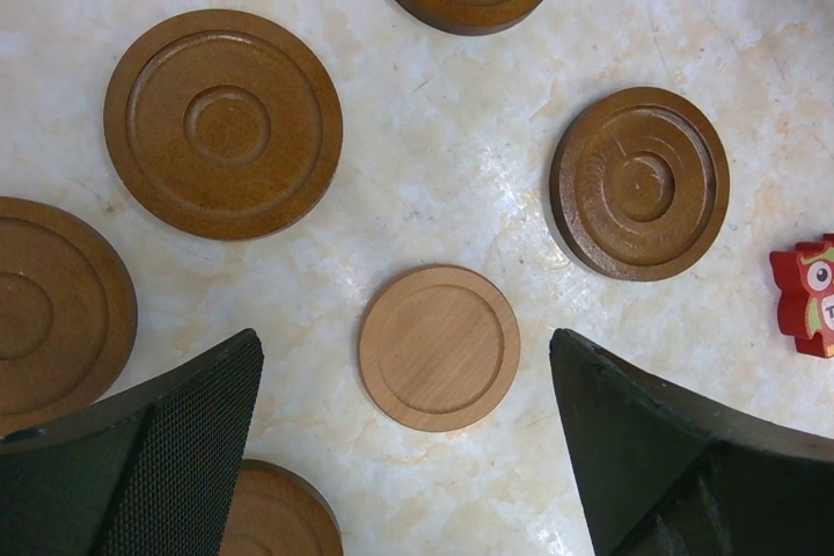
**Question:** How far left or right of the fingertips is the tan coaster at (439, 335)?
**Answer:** Right 0.018 m.

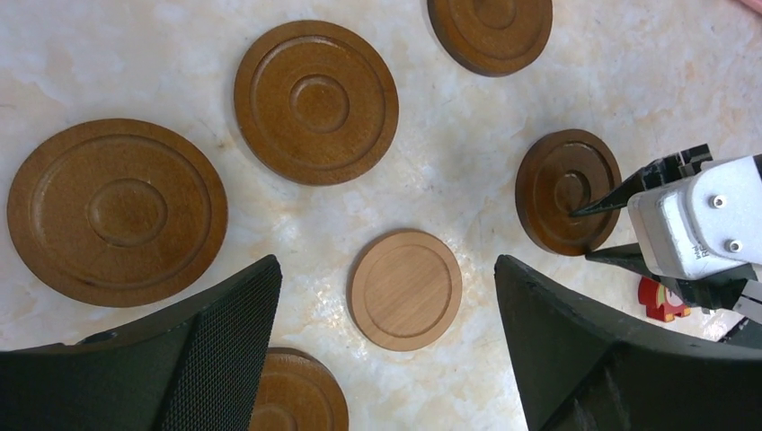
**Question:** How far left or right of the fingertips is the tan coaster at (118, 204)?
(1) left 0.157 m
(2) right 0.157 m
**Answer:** 1

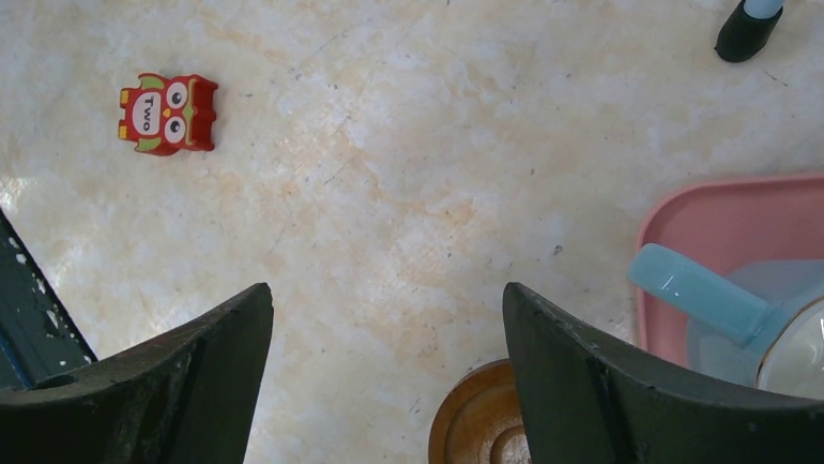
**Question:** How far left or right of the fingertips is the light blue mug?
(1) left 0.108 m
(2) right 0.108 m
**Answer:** 2

